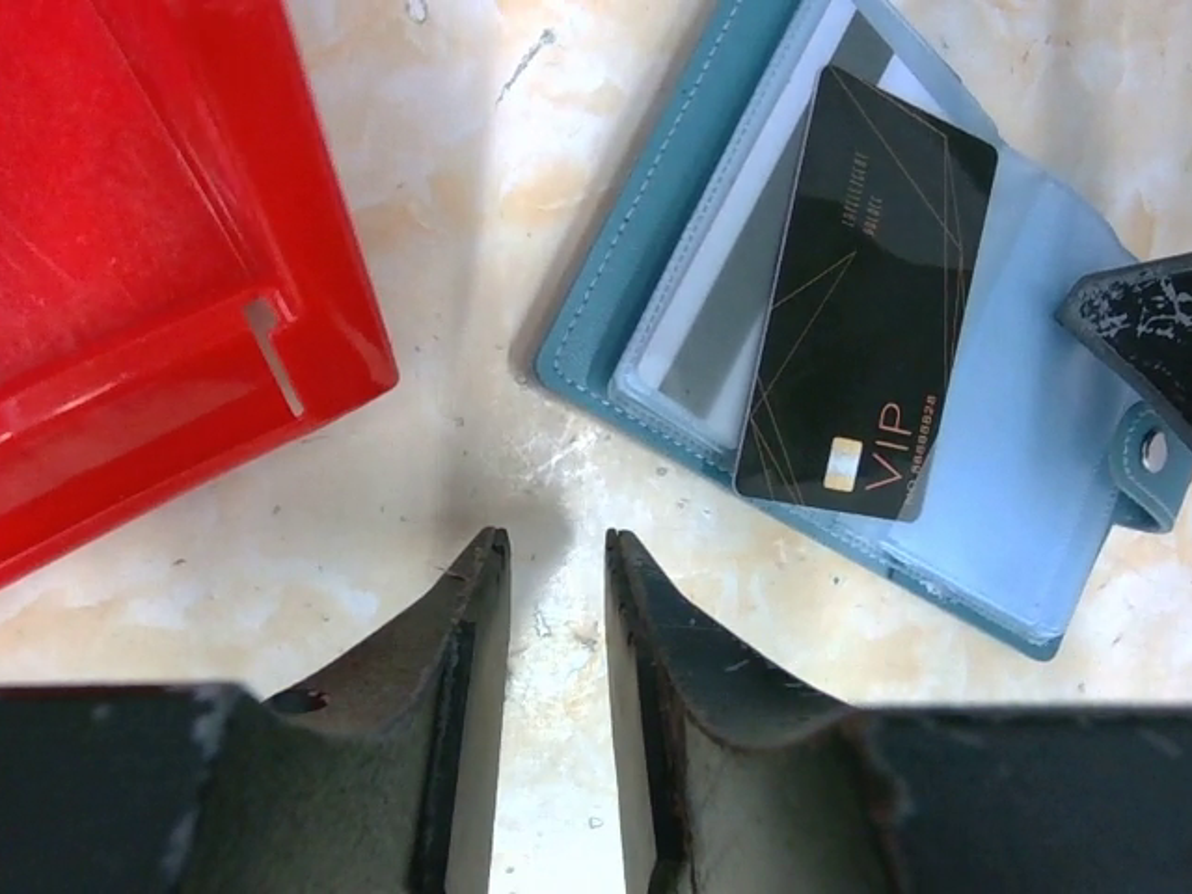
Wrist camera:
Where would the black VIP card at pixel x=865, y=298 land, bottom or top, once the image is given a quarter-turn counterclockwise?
top
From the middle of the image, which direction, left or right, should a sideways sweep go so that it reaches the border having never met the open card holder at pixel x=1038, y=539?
left
